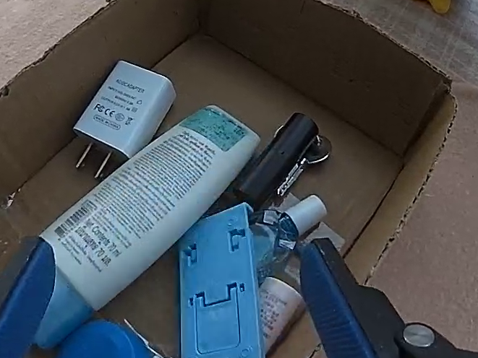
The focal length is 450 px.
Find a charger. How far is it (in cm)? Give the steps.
Location: (131, 104)
Endpoints: (90, 102), (149, 140)
Size in pixels = sqrt((149 - 90)^2 + (140 - 102)^2) = 70 px
Actual size: about 3.8 cm
Distance from the camera = focal length * actual size / size in pixels = 450 * 3.8 / 70 = 24.4 cm
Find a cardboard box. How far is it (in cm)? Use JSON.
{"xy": [236, 39], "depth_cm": 26.6}
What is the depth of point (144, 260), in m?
0.183
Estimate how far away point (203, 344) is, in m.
0.165
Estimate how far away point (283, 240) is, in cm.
19.4
